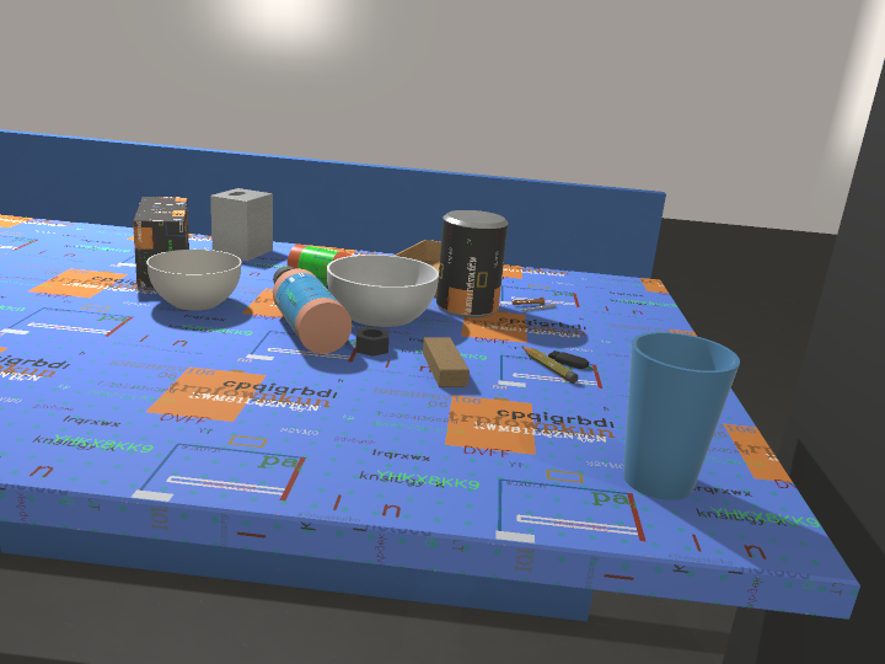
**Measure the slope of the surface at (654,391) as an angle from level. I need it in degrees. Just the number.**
84

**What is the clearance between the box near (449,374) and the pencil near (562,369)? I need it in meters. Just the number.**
0.078

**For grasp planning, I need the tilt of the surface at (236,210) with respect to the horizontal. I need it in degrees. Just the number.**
90

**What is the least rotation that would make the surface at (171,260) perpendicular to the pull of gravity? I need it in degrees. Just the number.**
84

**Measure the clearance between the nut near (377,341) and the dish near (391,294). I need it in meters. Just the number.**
0.028

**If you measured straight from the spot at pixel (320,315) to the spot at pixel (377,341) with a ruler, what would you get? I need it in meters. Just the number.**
0.062

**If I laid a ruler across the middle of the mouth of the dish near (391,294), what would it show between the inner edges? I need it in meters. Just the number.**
0.117

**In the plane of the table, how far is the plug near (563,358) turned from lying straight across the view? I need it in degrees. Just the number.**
34

